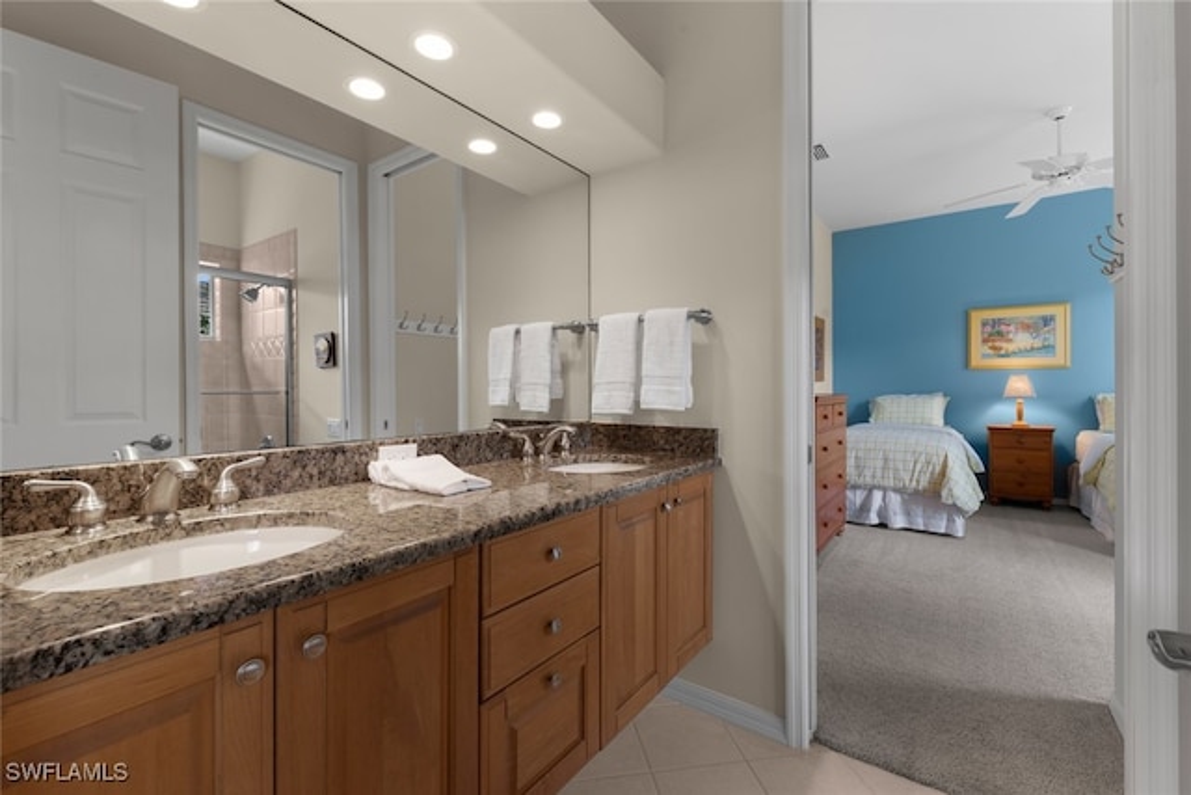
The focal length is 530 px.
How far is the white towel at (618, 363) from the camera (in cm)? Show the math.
Edges: (617, 313), (613, 415)
True size ≈ 39.1 cm
Apparent size = √((617 - 613)² + (415 - 313)²) = 102 px
Distance = focal length × true size / apparent size = 530 × 39.1 / 102 = 203.2 cm
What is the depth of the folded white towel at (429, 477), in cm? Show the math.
Edges: (370, 479), (488, 479)
True size ≈ 30.1 cm
Apparent size = 488 - 370 = 118 px
Distance = focal length × true size / apparent size = 530 × 30.1 / 118 = 135.2 cm
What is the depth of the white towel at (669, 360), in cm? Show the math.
Edges: (666, 308), (665, 411)
True size ≈ 36.8 cm
Apparent size = √((666 - 665)² + (411 - 308)²) = 103 px
Distance = focal length × true size / apparent size = 530 × 36.8 / 103 = 189.4 cm
